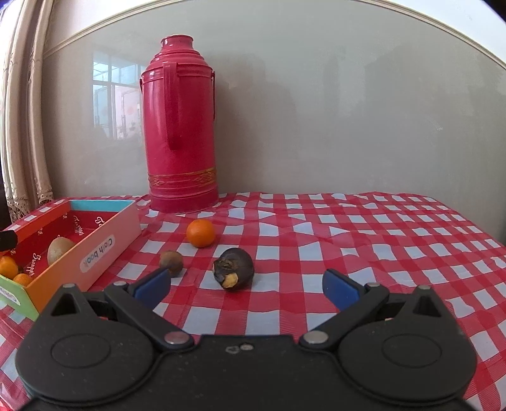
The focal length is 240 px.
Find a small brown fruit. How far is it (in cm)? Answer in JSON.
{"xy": [171, 260], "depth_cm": 24.8}
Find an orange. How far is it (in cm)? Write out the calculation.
Location: (201, 234)
Opposite edges: (197, 219), (203, 247)
Apparent size = sqrt((203 - 197)^2 + (247 - 219)^2) = 29 px
Actual size: about 3.9 cm
Depth = focal length * actual size / apparent size = 240 * 3.9 / 29 = 32.3 cm
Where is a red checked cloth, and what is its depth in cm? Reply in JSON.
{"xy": [403, 242], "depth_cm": 30.1}
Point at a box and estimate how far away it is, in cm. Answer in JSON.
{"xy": [102, 227], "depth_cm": 25.3}
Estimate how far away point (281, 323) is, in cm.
18.9
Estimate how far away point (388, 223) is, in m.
0.37
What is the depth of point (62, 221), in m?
0.33
